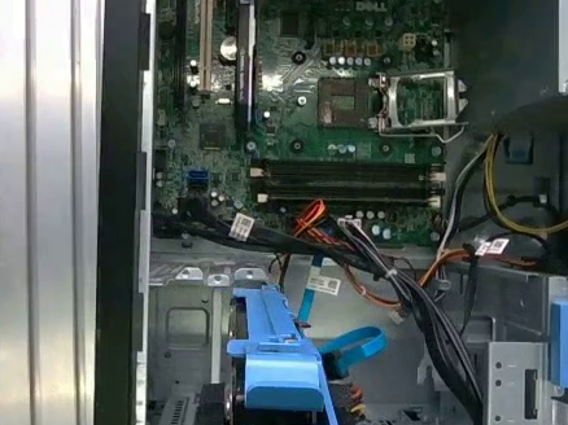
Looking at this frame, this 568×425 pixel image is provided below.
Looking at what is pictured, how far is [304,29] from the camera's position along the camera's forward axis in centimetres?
43.9

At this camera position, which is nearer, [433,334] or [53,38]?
[433,334]

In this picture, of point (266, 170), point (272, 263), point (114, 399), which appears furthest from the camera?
point (266, 170)

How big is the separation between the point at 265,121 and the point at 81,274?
0.206m

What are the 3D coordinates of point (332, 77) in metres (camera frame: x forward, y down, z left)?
(0.439, -0.114, -0.040)

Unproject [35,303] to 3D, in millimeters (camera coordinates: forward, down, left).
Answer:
(429, 80, 215)

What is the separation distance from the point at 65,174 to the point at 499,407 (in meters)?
0.367

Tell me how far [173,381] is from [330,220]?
19.3 cm

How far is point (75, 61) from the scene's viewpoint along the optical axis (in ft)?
1.437

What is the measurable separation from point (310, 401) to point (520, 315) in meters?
0.256

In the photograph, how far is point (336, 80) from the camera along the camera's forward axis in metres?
0.439

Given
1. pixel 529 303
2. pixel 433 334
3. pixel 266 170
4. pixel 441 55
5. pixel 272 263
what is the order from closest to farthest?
1. pixel 529 303
2. pixel 433 334
3. pixel 272 263
4. pixel 266 170
5. pixel 441 55

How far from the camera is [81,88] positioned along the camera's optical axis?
43.7 centimetres

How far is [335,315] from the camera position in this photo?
1.489ft

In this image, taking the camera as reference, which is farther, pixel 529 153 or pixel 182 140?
pixel 529 153

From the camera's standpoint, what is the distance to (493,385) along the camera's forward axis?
0.300m

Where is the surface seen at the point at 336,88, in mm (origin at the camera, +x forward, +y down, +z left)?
(439, -104, -44)

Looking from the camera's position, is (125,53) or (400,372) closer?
(125,53)

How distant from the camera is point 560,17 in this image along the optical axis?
1.026 ft

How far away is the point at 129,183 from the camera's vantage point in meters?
0.267

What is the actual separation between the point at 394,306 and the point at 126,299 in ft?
0.800

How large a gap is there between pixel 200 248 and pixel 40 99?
0.191 meters

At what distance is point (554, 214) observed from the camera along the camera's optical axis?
0.464m
